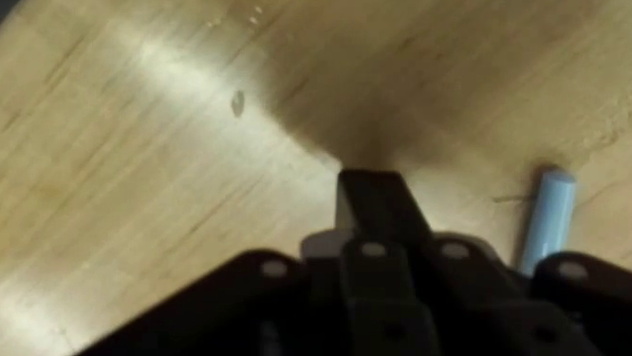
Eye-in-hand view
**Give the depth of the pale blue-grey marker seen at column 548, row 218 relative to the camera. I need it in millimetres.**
Roughly 170mm

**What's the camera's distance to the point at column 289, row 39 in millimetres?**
Roughly 165mm

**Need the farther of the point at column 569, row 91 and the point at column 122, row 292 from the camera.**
The point at column 122, row 292

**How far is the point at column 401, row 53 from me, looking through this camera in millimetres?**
Roughly 164mm

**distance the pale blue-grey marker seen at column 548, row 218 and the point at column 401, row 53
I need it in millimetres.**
Roughly 52mm

